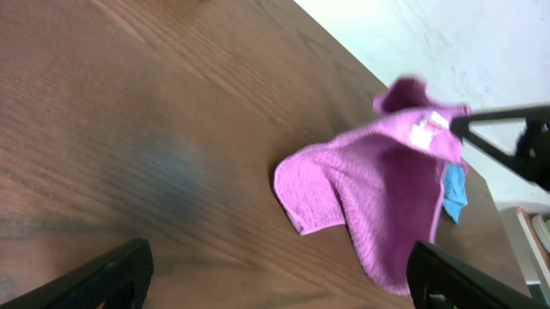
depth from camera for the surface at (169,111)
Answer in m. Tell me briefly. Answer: About 0.271 metres.
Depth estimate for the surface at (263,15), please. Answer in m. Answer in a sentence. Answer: I'd estimate 0.462 metres.
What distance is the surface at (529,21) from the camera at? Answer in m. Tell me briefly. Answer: Approximately 0.614 metres.
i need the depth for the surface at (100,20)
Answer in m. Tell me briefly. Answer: Looks like 0.264 metres.
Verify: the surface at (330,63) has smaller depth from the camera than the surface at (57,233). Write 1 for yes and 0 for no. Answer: 0
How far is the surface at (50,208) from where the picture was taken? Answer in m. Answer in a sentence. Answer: It's roughly 0.182 metres from the lens.
